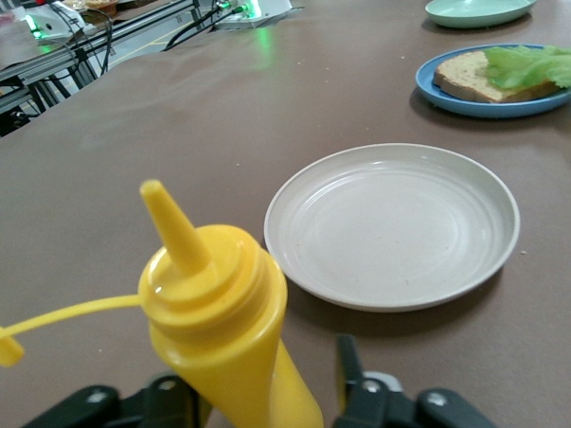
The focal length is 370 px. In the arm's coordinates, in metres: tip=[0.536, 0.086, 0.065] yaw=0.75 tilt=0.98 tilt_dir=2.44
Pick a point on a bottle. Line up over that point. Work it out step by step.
Bottle: pixel (223, 313)
Going straight down, the gripper lands at: (309, 416)
Gap right in the image ≈ 0.005 m (measured parallel to the ground, though from here the point appears left of the landing spot)
Gap up in the image ≈ -0.032 m (measured parallel to the ground, though from here the point appears above the landing spot)
Image right, in the arm's axes = (cos(yaw), sin(yaw)) = (cos(0.75), sin(0.75)) = (0.732, 0.682)
Image up, in the arm's axes = (-sin(yaw), cos(yaw)) = (-0.682, 0.732)
Move = gap right · image right + gap up · image up = 0.005 · (0.732, 0.682) + (-0.032) · (-0.682, 0.732) = (0.025, -0.020) m
Goal = tip + move = (0.536, 0.086) + (0.025, -0.020) = (0.561, 0.066) m
Length of the move = √(0.025² + (-0.020)²) = 0.032 m
Already lined up (within 0.02 m)? 0.032 ≥ 0.02, so no
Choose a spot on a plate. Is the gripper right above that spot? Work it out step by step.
Plate: pixel (492, 107)
Going straight down, the gripper lands at: (309, 416)
Gap right in the image ≈ 0.213 m
Gap up in the image ≈ 0.290 m
Image right, in the arm's axes = (cos(yaw), sin(yaw)) = (cos(0.75), sin(0.75)) = (0.732, 0.682)
Image up, in the arm's axes = (-sin(yaw), cos(yaw)) = (-0.682, 0.732)
Move = gap right · image right + gap up · image up = 0.213 · (0.732, 0.682) + 0.290 · (-0.682, 0.732) = (-0.042, 0.358) m
Goal = tip + move = (0.536, 0.086) + (-0.042, 0.358) = (0.494, 0.444) m
Length of the move = √((-0.042)² + 0.358²) = 0.360 m
Lined up (within 0.02 m)? 0.360 ≥ 0.02, so no
